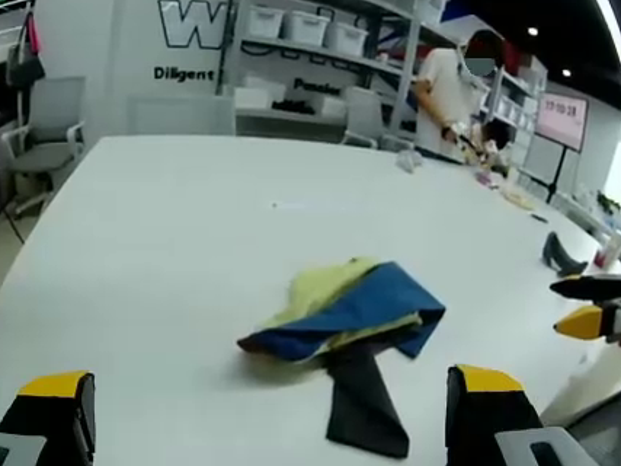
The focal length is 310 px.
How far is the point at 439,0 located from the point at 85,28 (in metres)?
3.119

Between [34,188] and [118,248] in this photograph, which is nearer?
[118,248]

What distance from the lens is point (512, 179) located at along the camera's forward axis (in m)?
1.697

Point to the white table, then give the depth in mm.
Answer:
[157,251], 428 mm

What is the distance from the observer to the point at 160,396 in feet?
0.779

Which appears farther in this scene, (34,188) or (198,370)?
(34,188)

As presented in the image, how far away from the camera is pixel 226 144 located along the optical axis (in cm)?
99.5

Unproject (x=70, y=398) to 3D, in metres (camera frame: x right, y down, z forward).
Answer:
(-0.069, 0.050, 0.061)

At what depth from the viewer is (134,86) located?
2075 mm

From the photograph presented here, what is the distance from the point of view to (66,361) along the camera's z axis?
22.5cm

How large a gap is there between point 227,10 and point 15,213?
2.376 m

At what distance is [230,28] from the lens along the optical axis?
2138mm

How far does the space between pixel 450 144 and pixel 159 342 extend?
1.727 meters

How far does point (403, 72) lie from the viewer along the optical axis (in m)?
2.390

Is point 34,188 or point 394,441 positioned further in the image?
point 34,188

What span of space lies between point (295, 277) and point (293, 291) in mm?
33

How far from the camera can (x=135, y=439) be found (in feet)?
0.627

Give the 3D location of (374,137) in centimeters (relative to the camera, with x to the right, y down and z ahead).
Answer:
(52.9, -76.0, 237.6)
